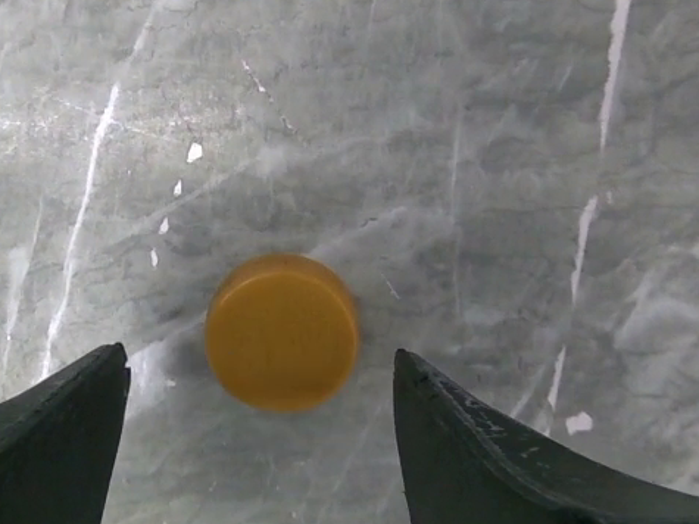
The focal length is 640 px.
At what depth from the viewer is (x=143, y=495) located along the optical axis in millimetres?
178

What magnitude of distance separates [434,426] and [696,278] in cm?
10.6

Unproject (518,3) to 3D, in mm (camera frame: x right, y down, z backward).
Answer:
(39, -61, -157)

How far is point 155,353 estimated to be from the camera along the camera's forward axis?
0.169 m

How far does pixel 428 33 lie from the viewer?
0.513 ft

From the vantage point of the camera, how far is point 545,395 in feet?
0.591

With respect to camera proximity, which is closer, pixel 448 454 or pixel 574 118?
pixel 448 454

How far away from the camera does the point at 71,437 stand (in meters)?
0.105

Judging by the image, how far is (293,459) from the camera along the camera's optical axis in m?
0.179

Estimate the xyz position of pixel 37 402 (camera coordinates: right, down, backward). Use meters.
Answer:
(-0.052, 0.023, -0.099)

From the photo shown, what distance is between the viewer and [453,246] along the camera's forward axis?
0.169 m

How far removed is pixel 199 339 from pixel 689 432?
0.139 meters

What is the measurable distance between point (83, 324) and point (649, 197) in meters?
0.152

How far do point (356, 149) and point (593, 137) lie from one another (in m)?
0.059

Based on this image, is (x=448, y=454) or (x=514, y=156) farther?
(x=514, y=156)

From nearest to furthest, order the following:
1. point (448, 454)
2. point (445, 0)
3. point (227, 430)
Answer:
point (448, 454) < point (445, 0) < point (227, 430)

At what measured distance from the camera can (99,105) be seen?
15.4 cm

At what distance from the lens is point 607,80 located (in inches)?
6.39

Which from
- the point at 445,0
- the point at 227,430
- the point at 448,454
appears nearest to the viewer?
the point at 448,454

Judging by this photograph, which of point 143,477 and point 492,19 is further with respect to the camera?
point 143,477

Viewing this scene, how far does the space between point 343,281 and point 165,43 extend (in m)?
0.074

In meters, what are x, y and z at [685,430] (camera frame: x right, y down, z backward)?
(0.094, 0.048, -0.186)

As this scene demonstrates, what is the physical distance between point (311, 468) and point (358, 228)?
0.070m
